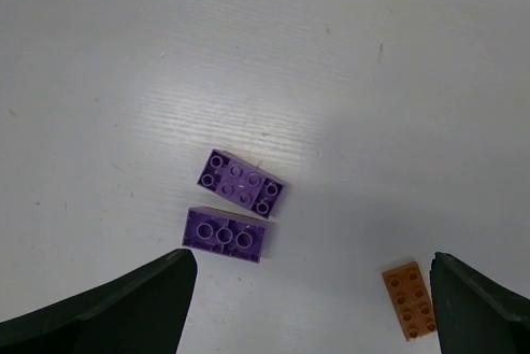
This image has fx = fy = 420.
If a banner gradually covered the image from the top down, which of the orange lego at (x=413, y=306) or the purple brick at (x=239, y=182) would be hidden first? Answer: the purple brick
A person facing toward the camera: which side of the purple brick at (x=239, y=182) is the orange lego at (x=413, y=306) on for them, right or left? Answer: left
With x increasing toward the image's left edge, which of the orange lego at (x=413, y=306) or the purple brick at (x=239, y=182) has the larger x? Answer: the purple brick
